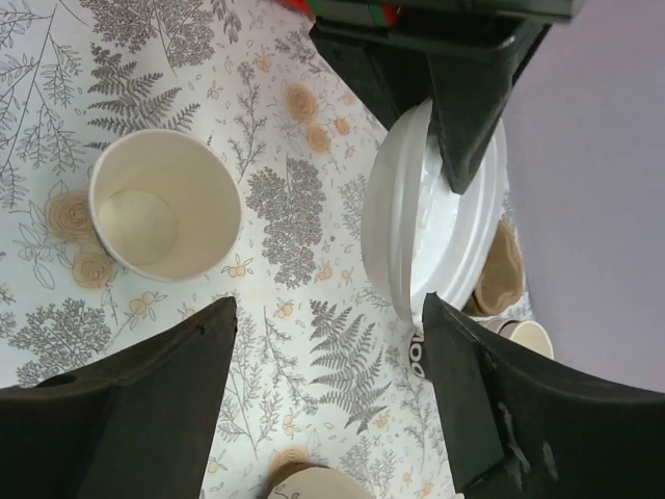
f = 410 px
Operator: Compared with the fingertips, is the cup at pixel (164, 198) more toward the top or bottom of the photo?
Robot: top
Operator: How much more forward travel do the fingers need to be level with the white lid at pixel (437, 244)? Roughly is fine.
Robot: 3 centimetres
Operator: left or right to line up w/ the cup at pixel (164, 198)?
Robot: left
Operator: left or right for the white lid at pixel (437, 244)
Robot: right
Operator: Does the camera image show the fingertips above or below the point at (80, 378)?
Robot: above
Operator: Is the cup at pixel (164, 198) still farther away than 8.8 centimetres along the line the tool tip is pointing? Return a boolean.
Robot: true
